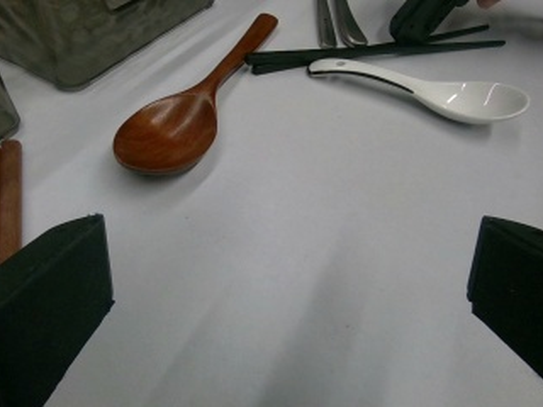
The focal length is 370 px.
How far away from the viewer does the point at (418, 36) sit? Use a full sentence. The distance from the camera to the point at (418, 36) comes out to 272 millimetres.
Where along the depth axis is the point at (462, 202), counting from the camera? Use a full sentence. From the viewpoint of this photo, the point at (462, 202) is 198 millimetres away.
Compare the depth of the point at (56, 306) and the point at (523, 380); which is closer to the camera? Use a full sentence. Comparing the point at (56, 306) with the point at (523, 380), the nearer to the camera is the point at (56, 306).
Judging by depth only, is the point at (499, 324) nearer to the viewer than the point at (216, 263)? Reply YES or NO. YES
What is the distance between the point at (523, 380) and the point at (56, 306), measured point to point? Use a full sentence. The estimated distance from the point at (56, 306) to the point at (523, 380) is 166 millimetres.
